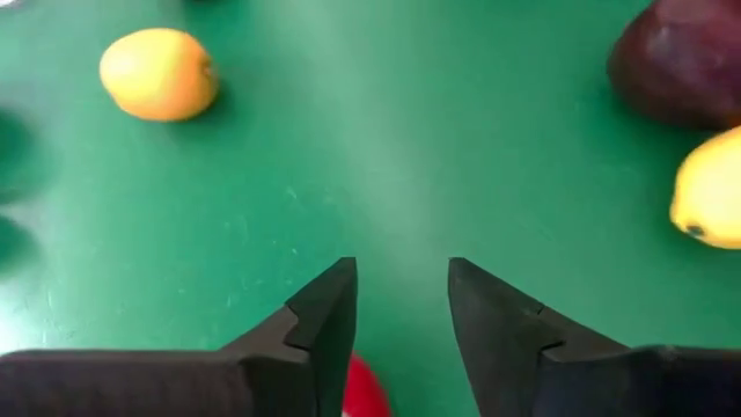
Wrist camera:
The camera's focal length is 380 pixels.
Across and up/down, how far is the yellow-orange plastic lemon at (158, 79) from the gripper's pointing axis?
Left 5.6 inches, up 2.1 inches.
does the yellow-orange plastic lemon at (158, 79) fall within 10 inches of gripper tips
Yes.
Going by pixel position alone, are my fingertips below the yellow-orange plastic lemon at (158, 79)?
Yes.
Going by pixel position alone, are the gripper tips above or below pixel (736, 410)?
Above.
